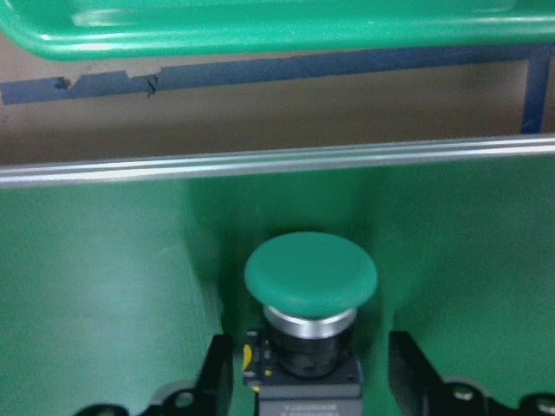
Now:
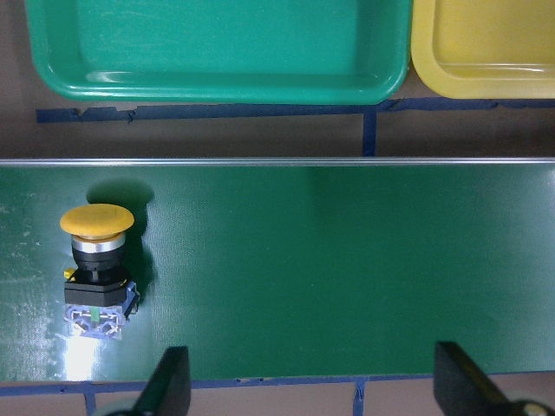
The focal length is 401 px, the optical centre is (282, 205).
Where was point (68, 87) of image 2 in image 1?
[44, 39]
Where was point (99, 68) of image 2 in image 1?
[93, 5]
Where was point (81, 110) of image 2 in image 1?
[72, 80]
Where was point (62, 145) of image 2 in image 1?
[45, 138]
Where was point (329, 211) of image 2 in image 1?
[528, 237]
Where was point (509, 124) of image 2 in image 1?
out of view
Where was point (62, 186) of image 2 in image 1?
[44, 219]
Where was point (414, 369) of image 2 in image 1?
out of view
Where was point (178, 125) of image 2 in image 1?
[228, 95]
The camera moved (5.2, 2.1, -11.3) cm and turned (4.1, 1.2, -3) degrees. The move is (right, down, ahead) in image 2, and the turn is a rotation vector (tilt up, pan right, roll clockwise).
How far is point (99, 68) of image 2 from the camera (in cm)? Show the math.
Match in image 1: (93, 5)
Lens distortion: small
Without the rotation = (93, 5) rotated by (-4.1, -1.2, 3) degrees = (99, 28)
Parallax in y = 28 - 68 = -40 px
Pixels from centre = 28 - 205 = -177 px
Depth = (focal length * move down - pixels from centre * move ahead) / parallax = (401 * 2.1 - (-177) * (-11.3)) / (-40) = (842.1 - 2000.1) / (-40) = -1158 / (-40) = 28.9 cm
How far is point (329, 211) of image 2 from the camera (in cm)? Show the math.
Match in image 1: (528, 237)
Lens distortion: small
Without the rotation = (528, 237) rotated by (-4.1, -1.2, 3) degrees = (516, 278)
Parallax in x = 516 - 329 = 187 px
Pixels from centre = 516 - 282 = 234 px
Depth = (focal length * move right - pixels from centre * move ahead) / parallax = (401 * 5.2 - 234 * (-11.3)) / 187 = (2085.2 - (-2644.2)) / 187 = 4729.4 / 187 = 25.3 cm
